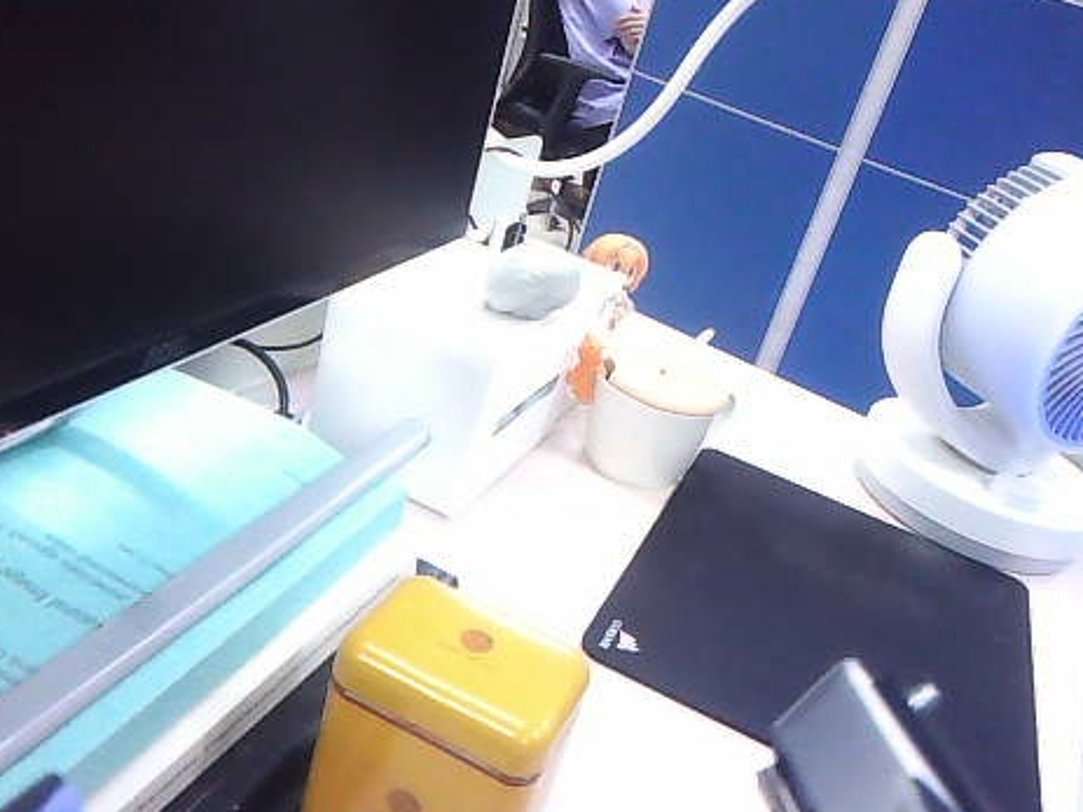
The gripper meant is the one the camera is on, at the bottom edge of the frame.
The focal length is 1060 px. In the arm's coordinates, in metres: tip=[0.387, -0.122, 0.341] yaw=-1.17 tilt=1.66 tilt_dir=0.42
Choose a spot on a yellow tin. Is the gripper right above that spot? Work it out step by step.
Yellow tin: pixel (452, 705)
Where the gripper would land: below the picture
Offset right in the picture ~ -0.003 m
Offset up in the picture ~ 0.218 m
Picture right, in the arm's axes = (cos(yaw), sin(yaw)) = (cos(-1.17), sin(-1.17)) = (0.390, -0.921)
Picture up, in the arm's axes = (-sin(yaw), cos(yaw)) = (0.921, 0.390)
Move = offset right * picture right + offset up * picture up = -0.003 * (0.390, -0.921) + 0.218 * (0.921, 0.390) = (0.200, 0.088) m
New position = tip + move = (0.387, -0.122) + (0.200, 0.088) = (0.587, -0.034) m
Length of the move = sqrt(0.200**2 + 0.088**2) = 0.219 m
Lined up (within 0.02 m)? 0.219 >= 0.02, so no
